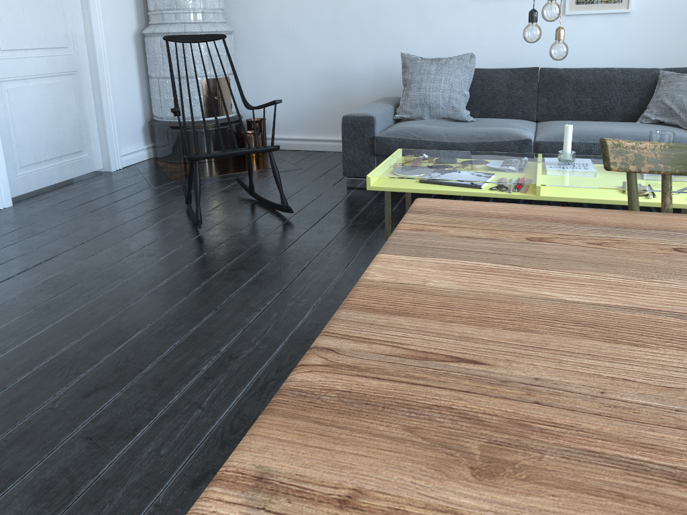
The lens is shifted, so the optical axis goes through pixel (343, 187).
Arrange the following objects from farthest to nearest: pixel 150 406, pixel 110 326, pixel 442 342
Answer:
pixel 110 326 → pixel 150 406 → pixel 442 342

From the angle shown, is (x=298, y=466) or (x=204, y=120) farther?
(x=204, y=120)

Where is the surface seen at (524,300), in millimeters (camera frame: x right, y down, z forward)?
(197, 123, 644)

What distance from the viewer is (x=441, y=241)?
0.82m

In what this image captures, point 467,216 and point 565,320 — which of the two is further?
point 467,216

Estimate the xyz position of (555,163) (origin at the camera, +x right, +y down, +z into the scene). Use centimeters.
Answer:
(368, -40, 1023)

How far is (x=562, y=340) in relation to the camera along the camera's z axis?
56 cm

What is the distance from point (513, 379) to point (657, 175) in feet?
33.9

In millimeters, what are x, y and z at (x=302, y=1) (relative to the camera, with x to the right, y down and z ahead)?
(-338, -1518, 4834)

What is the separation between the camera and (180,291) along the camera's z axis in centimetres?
239

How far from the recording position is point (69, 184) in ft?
13.8

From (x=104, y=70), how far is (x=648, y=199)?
12.4ft

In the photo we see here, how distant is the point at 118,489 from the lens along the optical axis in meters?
1.35

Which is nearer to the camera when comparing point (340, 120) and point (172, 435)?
point (172, 435)

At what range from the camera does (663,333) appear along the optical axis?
568mm

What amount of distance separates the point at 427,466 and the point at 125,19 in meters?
4.82

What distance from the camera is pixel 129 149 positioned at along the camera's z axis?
476 cm

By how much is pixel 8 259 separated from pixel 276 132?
2746 millimetres

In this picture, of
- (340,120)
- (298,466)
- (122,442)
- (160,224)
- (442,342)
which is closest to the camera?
(298,466)

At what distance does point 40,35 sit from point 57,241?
65.7 inches

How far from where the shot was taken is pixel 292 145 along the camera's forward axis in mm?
5163

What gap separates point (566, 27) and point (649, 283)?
13.2 ft

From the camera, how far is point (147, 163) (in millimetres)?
4788
